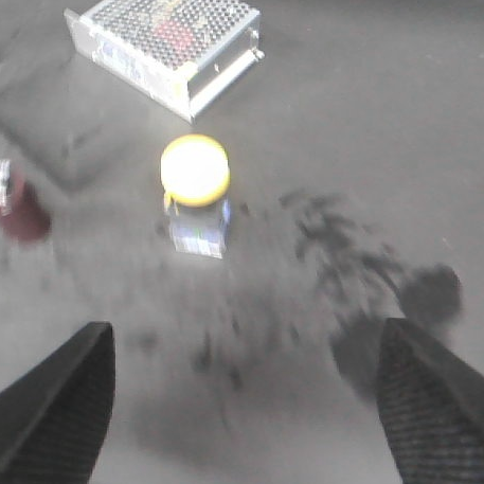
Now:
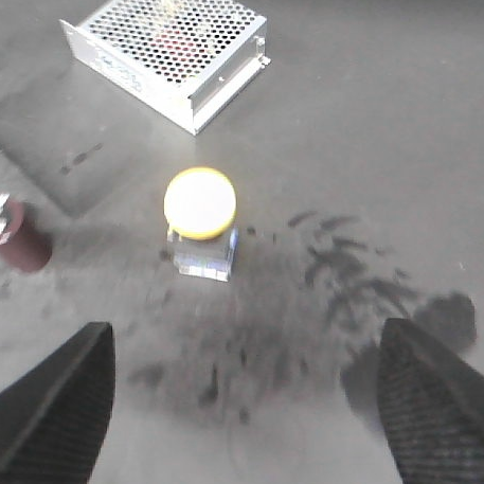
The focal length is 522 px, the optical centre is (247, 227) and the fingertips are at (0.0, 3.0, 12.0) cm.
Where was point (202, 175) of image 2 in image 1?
[197, 143]
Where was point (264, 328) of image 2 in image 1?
[255, 298]
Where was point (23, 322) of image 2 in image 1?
[23, 293]
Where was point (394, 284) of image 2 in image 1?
[381, 258]
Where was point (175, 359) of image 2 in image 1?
[169, 326]
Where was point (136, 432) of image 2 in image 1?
[131, 396]
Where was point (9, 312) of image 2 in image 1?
[8, 284]
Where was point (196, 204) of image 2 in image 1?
[191, 169]
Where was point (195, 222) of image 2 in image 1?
[190, 189]
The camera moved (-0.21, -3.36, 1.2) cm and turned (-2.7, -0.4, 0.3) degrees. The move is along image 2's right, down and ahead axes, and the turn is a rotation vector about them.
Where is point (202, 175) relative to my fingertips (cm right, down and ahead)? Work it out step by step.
In image 1: (197, 143)
Lens distortion: small
Without the rotation = (197, 143) rotated by (2.7, 0.4, -0.3) degrees = (200, 118)
Parallax in y = 118 - 175 = -57 px
Pixels from centre = 118 - 227 = -109 px
Depth = (focal length * move down - pixels from centre * move ahead) / parallax = (522 * (-3.36) - (-109) * 1.2) / (-57) = (-1753.92 - (-130.8)) / (-57) = -1623.12 / (-57) = 28.5 cm
Right of the camera = (x - centre x) * depth / focal length = (202 - 247) * 28.5 / 522 = -2.5 cm
Down from the camera = (y - centre y) * depth / focal length = (175 - 227) * 28.5 / 522 = -2.8 cm
From the fingertips = (right, down, depth) - fingertips = (-2.5, -2.8, 28.5) - (0.0, 3.0, 12.0) = (-2.5, -5.8, 16.5) cm
Would closing now pinch that exact spot? no
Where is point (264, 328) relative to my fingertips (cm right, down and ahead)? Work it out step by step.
In image 1: (255, 298)
Lens distortion: small
Without the rotation = (255, 298) rotated by (2.7, 0.4, -0.3) degrees = (259, 273)
Parallax in y = 273 - 328 = -55 px
Pixels from centre = 273 - 227 = 46 px
Depth = (focal length * move down - pixels from centre * move ahead) / parallax = (522 * (-3.36) - 46 * 1.2) / (-55) = (-1753.92 - 55.2) / (-55) = -1809.12 / (-55) = 32.9 cm
Right of the camera = (x - centre x) * depth / focal length = (264 - 247) * 32.9 / 522 = 1.1 cm
Down from the camera = (y - centre y) * depth / focal length = (328 - 227) * 32.9 / 522 = 6.4 cm
From the fingertips = (right, down, depth) - fingertips = (1.1, 6.4, 32.9) - (0.0, 3.0, 12.0) = (1.1, 3.4, 20.9) cm
Would closing now pinch that exact spot? no
